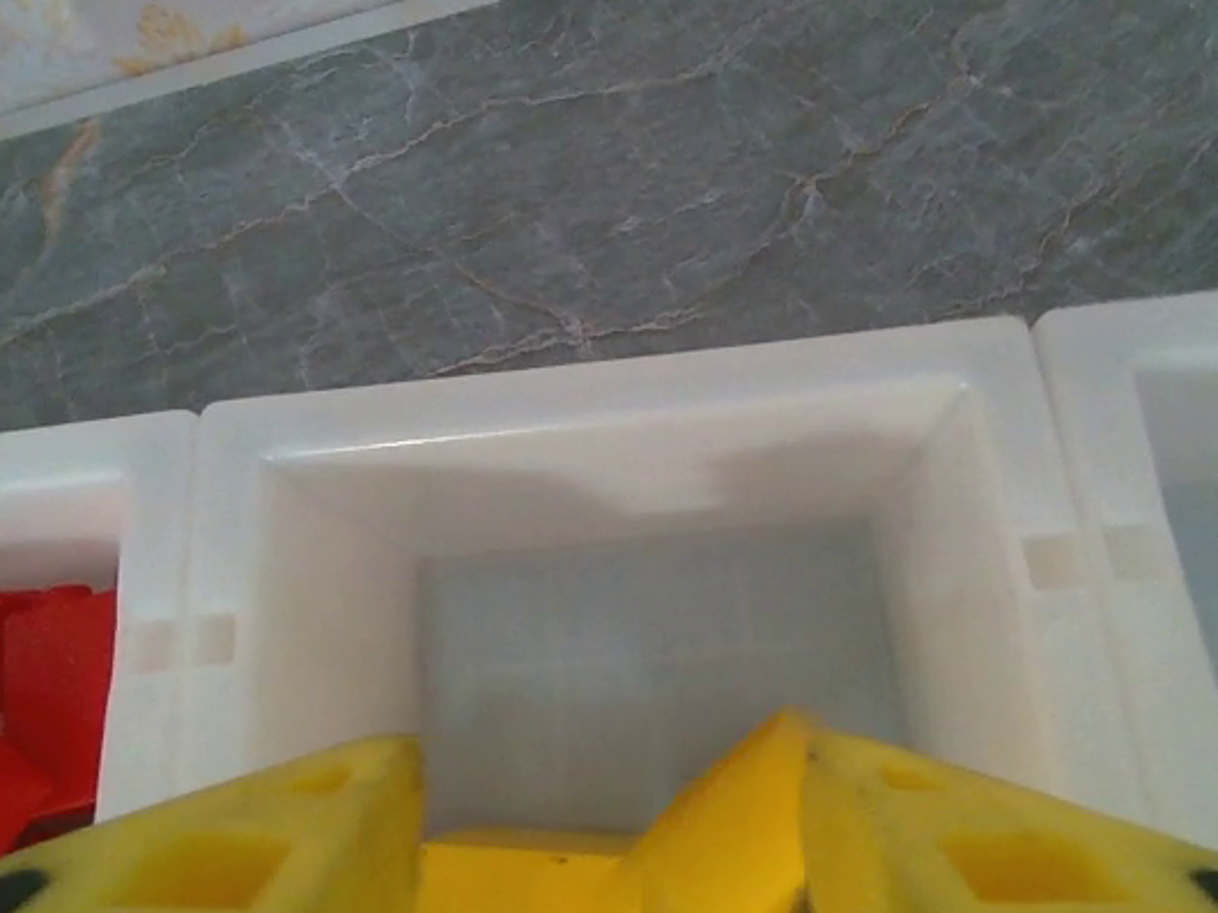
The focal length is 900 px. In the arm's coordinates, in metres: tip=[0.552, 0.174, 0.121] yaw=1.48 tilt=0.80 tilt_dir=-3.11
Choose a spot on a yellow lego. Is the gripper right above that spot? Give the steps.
Yellow lego: at (729, 861)
Going straight down, the gripper lands at: (676, 768)
Gap right in the picture ≈ 0.010 m
Gap up in the picture ≈ -0.012 m
Picture right, in the arm's axes = (cos(yaw), sin(yaw)) = (cos(1.48), sin(1.48)) = (0.091, 0.996)
Picture up, in the arm's axes = (-sin(yaw), cos(yaw)) = (-0.996, 0.091)
Move = gap right × picture right + gap up × picture up = 0.010 × (0.091, 0.996) + (-0.012) × (-0.996, 0.091) = (0.013, 0.009) m
Target = tip + move = (0.552, 0.174) + (0.013, 0.009) = (0.565, 0.183) m
Distance to move = √(0.013² + 0.009²) = 0.016 m
Lined up (within 0.02 m)? 0.016 < 0.02, so yes
